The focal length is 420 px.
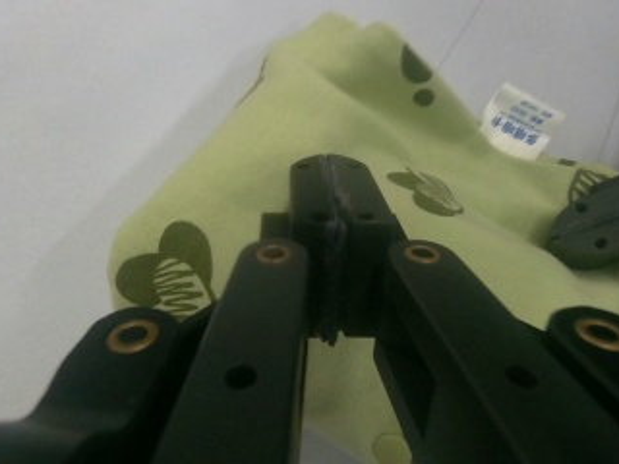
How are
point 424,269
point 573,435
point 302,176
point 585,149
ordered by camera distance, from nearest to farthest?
point 573,435
point 424,269
point 302,176
point 585,149

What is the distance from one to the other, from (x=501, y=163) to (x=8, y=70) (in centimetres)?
17.4

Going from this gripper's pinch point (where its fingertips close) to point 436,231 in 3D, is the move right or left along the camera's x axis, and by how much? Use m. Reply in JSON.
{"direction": "right", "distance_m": 0.033}

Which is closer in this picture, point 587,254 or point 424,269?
point 424,269

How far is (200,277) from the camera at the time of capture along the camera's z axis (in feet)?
0.338

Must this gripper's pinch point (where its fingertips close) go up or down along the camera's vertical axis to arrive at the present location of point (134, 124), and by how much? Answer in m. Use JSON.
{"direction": "up", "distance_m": 0.034}

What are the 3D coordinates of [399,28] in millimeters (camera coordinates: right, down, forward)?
(44, -100, 207)

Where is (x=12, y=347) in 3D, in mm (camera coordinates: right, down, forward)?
(-83, 32, 114)

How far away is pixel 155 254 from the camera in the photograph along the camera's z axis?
0.335 ft

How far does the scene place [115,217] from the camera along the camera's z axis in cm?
13.5

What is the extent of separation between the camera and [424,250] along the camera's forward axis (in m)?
0.082

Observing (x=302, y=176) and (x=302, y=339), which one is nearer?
(x=302, y=339)

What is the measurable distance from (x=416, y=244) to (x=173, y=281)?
0.195 feet

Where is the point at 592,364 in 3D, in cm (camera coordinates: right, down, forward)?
(3.8, 1.8, 5.8)

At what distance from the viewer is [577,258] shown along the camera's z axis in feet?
0.419

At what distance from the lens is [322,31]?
0.138m

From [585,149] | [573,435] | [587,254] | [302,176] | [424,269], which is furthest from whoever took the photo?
[585,149]

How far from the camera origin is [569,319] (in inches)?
2.60

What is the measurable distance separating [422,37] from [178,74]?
0.403 ft

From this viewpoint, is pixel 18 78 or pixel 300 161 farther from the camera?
pixel 18 78

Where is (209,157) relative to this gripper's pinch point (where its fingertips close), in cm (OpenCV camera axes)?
(-2.7, -1.5, 0.2)

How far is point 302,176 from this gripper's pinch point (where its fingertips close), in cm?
1.1

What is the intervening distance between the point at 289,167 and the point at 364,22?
12.5cm

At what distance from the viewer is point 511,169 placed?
14.8 centimetres

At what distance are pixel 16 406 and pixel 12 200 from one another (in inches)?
2.42

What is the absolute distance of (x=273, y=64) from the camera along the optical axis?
0.132 m
